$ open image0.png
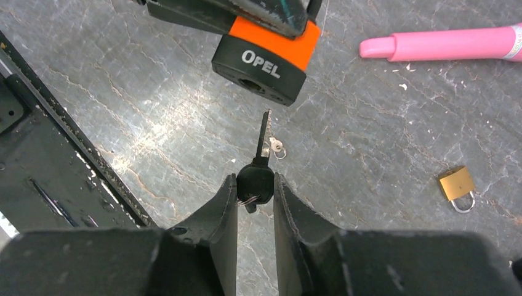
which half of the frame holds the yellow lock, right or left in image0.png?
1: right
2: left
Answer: 1
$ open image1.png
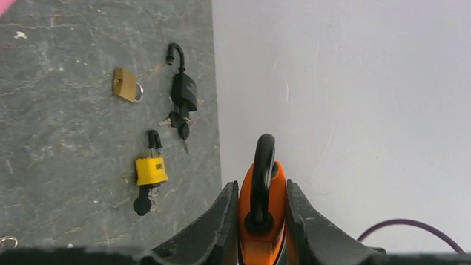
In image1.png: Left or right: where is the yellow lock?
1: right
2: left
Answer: 2
